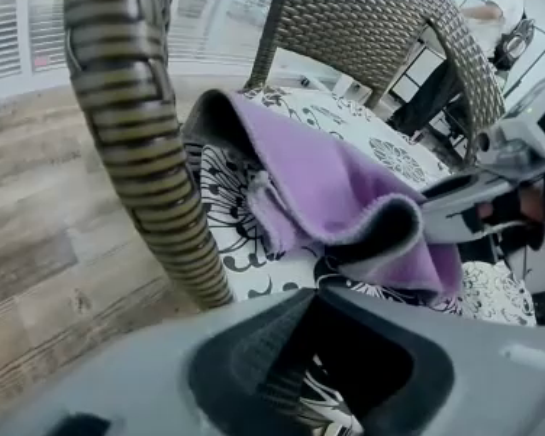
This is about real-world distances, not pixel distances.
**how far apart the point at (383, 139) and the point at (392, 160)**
4.7 cm

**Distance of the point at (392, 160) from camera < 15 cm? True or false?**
false

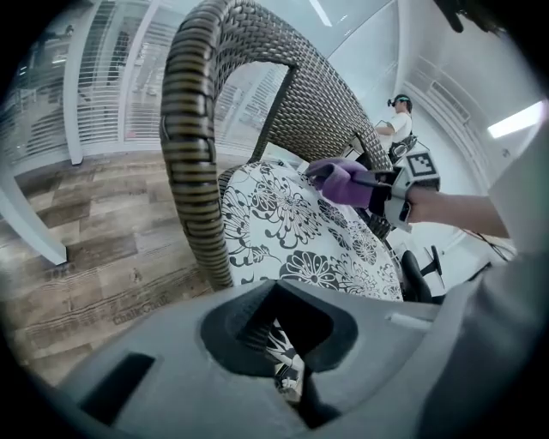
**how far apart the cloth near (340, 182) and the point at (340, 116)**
19.3 cm

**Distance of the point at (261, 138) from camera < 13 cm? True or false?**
false

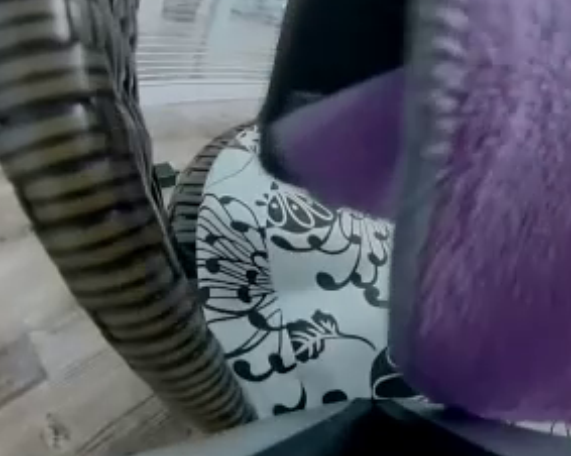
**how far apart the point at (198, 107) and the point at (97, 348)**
81.2 cm

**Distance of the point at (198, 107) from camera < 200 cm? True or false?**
true

